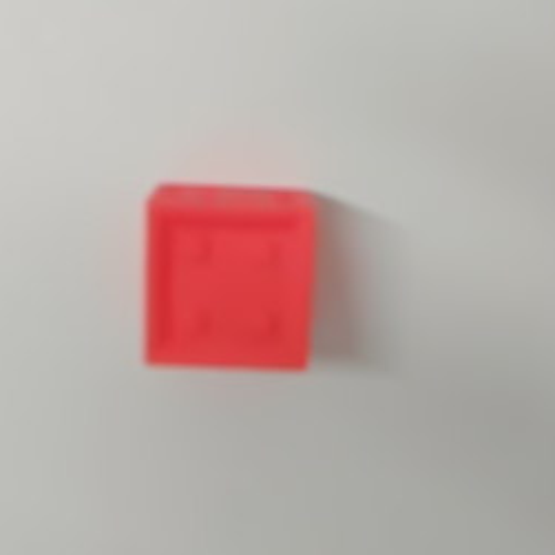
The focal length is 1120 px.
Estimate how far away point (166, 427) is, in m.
0.425
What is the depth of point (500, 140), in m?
0.395
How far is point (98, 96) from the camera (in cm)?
39.2
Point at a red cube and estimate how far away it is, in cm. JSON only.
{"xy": [228, 250], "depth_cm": 35.7}
